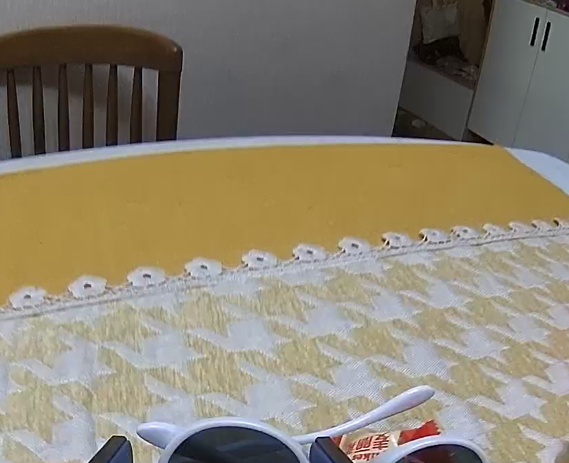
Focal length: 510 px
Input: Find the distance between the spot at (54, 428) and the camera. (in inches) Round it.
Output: 8 in.
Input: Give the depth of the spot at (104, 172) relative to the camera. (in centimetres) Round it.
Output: 40 cm.
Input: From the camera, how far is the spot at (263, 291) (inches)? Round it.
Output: 12 in.
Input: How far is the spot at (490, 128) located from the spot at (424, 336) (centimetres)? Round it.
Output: 253 cm.
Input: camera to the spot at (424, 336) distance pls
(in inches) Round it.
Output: 11 in.
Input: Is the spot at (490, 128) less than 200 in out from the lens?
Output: Yes.
